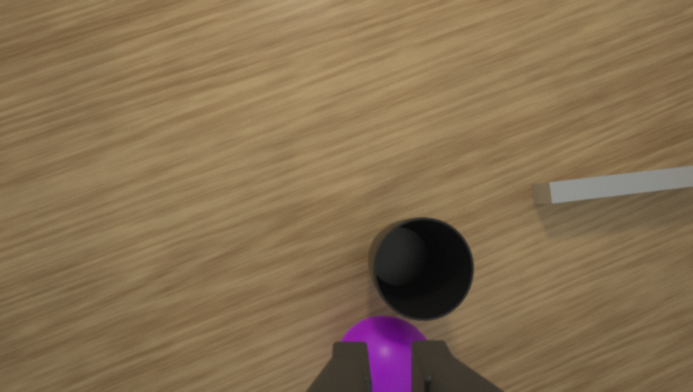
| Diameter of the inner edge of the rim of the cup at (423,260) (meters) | 0.056 |
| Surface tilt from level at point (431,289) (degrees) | 82 |
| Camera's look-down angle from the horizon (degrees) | 84 |
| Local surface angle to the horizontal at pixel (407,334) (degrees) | 62 |
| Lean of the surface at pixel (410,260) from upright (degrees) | 90 |
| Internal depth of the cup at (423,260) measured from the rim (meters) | 0.062 |
